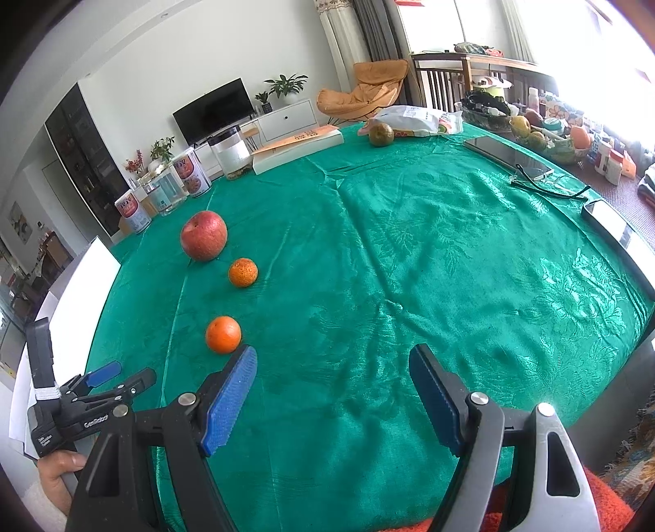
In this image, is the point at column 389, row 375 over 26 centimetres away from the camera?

nope

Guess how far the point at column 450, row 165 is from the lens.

32.0 centimetres

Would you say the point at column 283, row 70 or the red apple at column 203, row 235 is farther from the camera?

the point at column 283, row 70

